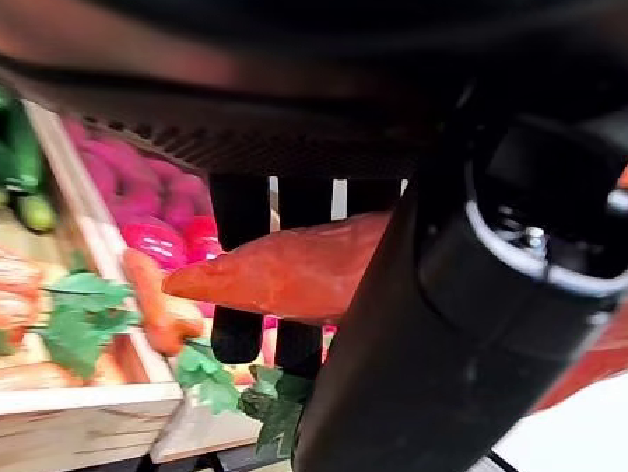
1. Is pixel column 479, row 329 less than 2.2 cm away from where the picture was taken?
no
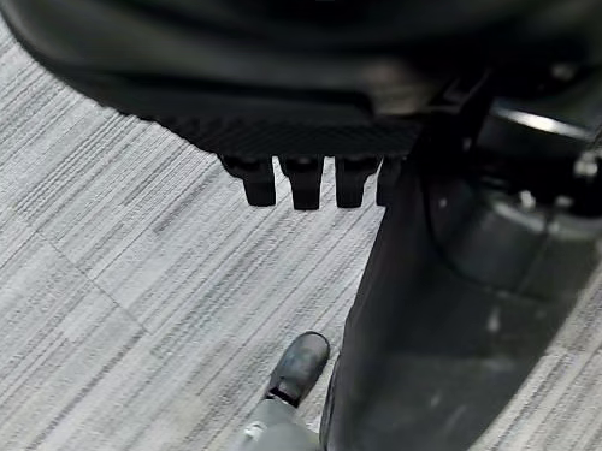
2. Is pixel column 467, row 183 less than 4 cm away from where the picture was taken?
no
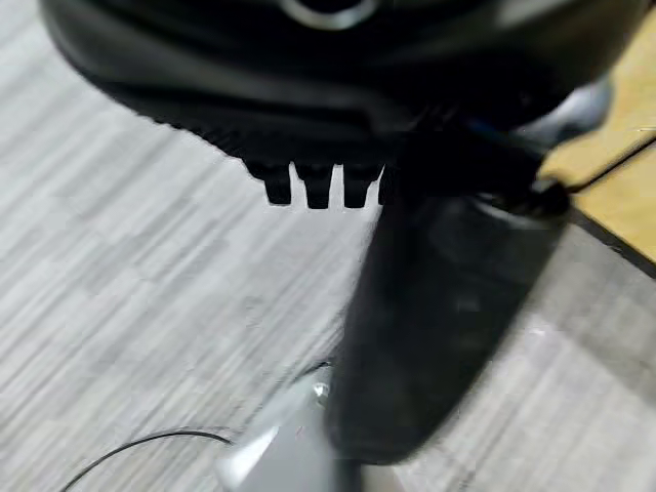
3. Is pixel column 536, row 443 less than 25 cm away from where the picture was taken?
no
